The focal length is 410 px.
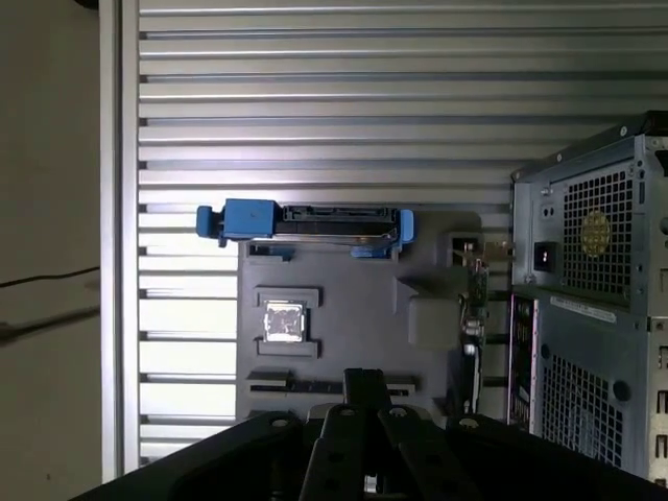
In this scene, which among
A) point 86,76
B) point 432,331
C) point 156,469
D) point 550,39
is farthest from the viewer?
point 86,76

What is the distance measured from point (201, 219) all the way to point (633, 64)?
15.58 inches

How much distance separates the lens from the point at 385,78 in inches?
14.61

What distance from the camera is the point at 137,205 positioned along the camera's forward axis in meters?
0.380

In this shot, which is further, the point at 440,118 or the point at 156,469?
the point at 440,118

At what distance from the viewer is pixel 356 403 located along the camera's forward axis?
5.13 inches

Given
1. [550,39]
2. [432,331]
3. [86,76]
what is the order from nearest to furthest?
[432,331], [550,39], [86,76]

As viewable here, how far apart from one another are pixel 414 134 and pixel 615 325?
0.224 meters

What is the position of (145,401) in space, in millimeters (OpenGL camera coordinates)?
(-177, -137, -383)

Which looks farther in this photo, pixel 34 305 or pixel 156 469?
pixel 34 305

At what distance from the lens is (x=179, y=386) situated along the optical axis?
38.2 centimetres

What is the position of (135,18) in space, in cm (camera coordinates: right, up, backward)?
(-18.4, 21.8, -37.6)

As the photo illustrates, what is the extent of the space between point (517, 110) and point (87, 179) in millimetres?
1214

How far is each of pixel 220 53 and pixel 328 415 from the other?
36.2cm

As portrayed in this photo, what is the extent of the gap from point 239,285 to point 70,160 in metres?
1.114

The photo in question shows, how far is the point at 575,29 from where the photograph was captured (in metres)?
0.364

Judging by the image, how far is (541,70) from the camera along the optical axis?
1.200 ft

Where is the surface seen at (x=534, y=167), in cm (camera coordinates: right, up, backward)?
(15.7, 6.8, -32.1)

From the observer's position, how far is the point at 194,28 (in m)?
0.375

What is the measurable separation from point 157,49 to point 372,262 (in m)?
0.278

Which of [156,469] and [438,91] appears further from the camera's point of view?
[438,91]

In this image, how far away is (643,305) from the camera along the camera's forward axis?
0.203 meters

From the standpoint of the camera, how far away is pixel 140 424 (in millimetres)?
384
